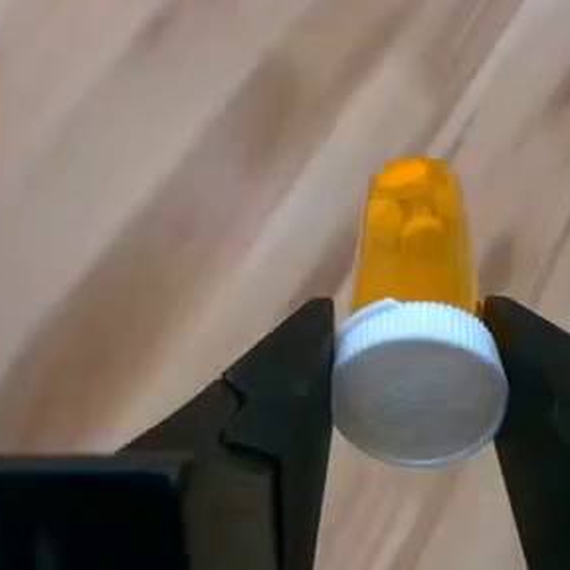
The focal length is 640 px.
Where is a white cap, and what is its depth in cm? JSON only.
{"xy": [420, 379], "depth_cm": 8.7}
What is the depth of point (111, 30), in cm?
25.7
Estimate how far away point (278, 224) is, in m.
0.28
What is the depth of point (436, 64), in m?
0.33
